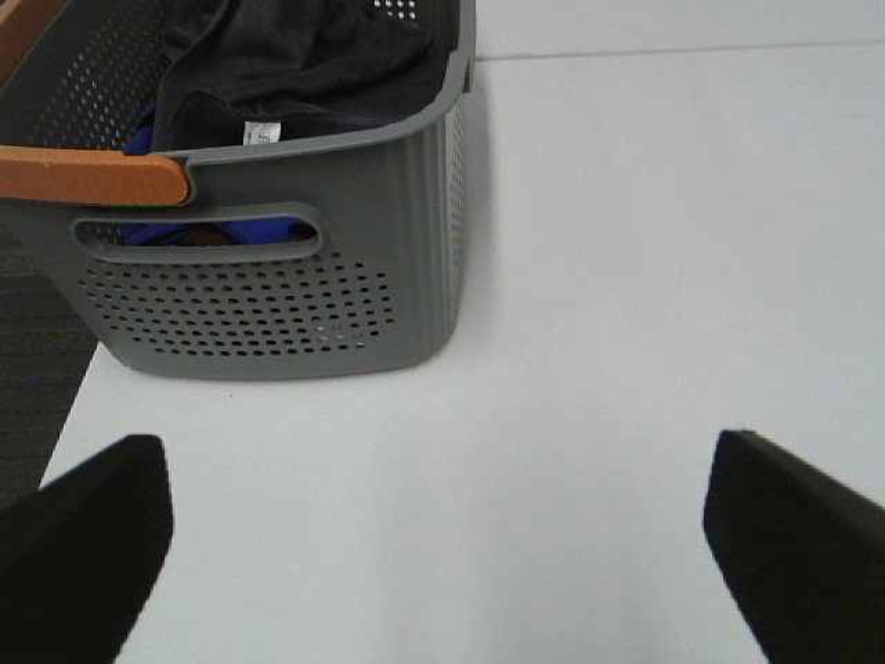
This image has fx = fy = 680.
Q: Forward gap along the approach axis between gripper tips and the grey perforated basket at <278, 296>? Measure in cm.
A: The grey perforated basket at <278, 296>: 24.6 cm.
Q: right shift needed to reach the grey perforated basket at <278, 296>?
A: No
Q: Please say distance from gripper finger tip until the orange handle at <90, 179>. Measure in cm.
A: That's about 24.5 cm.
